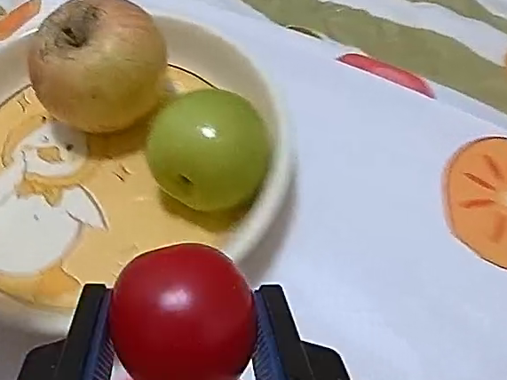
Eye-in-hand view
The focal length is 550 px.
Q1. Sweeping a ruler's edge bottom-to-top across the picture, which object does it meet first, the red tomato located at <183, 307> or the green apple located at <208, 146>?
A1. the red tomato

Q2. If two balls were rolled at equal speed straight from the camera, one to the green apple and one to the red tomato located at <183, 307>, which object would be hit first, the green apple or the red tomato located at <183, 307>?
A2. the red tomato

Q3. Trimming the image from the top edge downward, which of the green apple or the red tomato located at <183, 307> stays visible longer?
A3. the red tomato

Q4. Assuming identical actual sizes, which would cover fewer pixels: the red tomato located at <183, 307> or the green apple?
A4. the green apple

